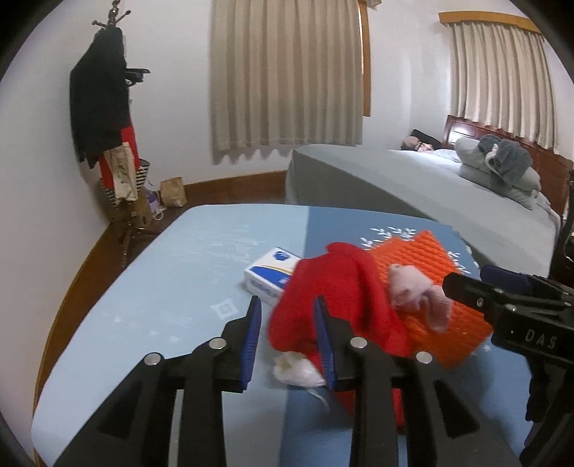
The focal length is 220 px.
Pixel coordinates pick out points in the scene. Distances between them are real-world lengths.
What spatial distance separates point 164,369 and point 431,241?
0.260 meters

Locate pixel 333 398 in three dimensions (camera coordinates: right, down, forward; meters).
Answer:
(0.037, 0.124, 0.143)

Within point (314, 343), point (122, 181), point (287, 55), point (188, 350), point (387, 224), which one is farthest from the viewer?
point (287, 55)

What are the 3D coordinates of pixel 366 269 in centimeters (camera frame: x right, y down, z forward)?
(5.8, 1.8, 15.3)

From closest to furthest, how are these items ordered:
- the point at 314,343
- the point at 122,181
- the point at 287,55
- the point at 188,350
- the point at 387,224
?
the point at 314,343 → the point at 188,350 → the point at 387,224 → the point at 122,181 → the point at 287,55

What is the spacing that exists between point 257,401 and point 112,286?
0.258m

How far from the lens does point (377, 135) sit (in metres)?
2.246

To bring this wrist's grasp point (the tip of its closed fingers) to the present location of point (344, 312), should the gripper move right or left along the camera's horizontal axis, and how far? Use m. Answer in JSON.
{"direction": "right", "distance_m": 0.038}

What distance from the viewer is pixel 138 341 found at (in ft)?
0.580

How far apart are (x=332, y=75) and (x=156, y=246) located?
2218 millimetres

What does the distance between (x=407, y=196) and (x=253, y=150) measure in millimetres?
1575

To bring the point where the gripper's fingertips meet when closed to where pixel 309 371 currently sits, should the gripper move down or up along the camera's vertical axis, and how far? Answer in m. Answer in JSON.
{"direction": "down", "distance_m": 0.055}

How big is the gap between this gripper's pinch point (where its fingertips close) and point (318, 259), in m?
0.056

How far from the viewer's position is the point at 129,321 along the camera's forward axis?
7.74 inches

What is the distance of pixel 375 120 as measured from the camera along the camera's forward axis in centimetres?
213.7

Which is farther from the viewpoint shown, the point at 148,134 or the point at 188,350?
the point at 148,134

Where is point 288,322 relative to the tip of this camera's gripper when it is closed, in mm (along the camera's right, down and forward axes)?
(1, 18, 14)

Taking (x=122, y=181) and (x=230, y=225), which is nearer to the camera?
(x=230, y=225)

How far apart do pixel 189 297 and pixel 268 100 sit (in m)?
1.928

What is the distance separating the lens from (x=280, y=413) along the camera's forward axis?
13.4 cm

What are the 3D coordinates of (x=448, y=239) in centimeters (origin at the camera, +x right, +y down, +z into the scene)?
(31.6, -1.0, 34.3)

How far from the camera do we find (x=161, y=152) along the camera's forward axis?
161.7 centimetres

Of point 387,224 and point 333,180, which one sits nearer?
point 387,224

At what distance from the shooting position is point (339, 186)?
1098 millimetres

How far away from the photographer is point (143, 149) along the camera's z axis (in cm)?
152.6

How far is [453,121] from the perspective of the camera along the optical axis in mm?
1752

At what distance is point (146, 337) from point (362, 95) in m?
2.548
